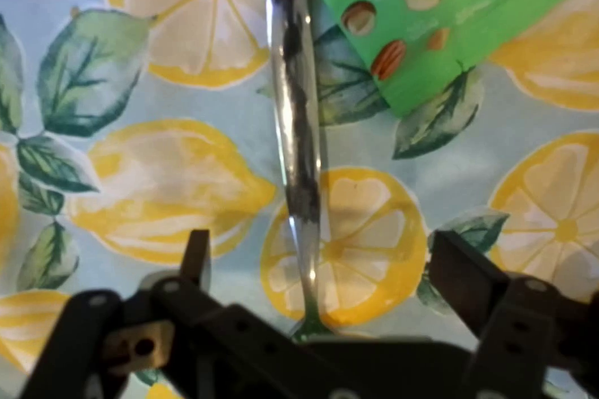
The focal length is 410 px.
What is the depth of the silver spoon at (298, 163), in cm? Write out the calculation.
Actual size ≈ 1.6 cm
Edge pixels: (281, 165), (320, 162)
Size in pixels = sqrt((320 - 281)^2 + (165 - 162)^2) = 39 px
Distance = focal length * actual size / size in pixels = 410 * 1.6 / 39 = 16.8 cm
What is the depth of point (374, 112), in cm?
16.1
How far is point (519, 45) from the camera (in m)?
0.148
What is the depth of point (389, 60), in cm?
14.7
